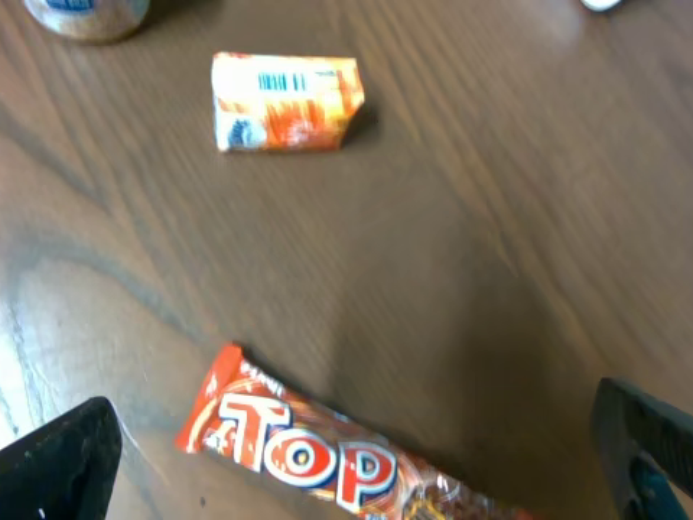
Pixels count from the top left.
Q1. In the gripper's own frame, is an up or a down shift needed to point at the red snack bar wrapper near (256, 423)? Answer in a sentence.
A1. In gripper coordinates, the vertical direction toward the red snack bar wrapper near (256, 423) is down.

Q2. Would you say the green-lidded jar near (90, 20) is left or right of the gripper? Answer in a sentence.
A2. Relative to my fingers, the green-lidded jar near (90, 20) is on my left.

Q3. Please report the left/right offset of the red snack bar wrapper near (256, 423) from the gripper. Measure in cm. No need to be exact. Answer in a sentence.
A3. With respect to the gripper tips, the lateral displacement of the red snack bar wrapper near (256, 423) is 4 cm left.

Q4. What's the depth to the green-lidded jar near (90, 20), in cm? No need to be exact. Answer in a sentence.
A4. Along the camera's viewing axis, the green-lidded jar near (90, 20) is 24 cm out.

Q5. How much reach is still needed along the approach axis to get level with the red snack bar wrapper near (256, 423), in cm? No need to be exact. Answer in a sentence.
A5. To be level with the red snack bar wrapper near (256, 423), the gripper must still advance 9 cm.

